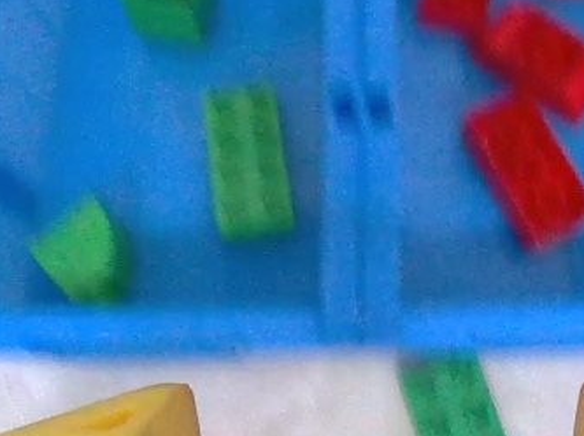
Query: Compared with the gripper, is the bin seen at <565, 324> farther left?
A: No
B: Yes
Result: A
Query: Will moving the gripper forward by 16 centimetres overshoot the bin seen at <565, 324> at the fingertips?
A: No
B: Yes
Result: B
